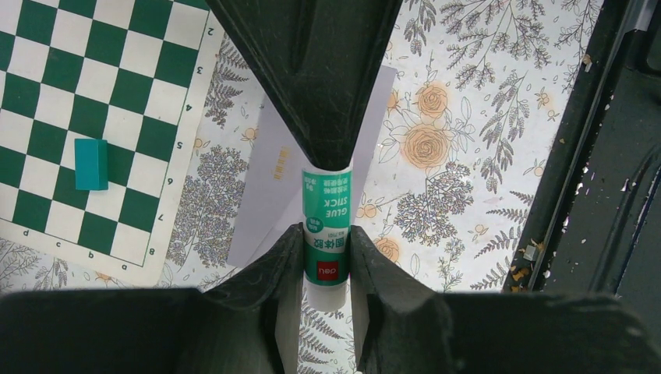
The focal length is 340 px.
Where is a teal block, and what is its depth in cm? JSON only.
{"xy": [91, 164], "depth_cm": 31.9}
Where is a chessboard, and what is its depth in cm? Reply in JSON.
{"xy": [47, 93], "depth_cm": 33.1}
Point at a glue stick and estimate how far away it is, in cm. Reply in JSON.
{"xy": [327, 226], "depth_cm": 12.6}
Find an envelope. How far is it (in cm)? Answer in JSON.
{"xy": [260, 188], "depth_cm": 32.1}
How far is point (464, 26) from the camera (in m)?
0.295
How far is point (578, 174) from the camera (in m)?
0.298
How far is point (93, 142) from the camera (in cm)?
31.8
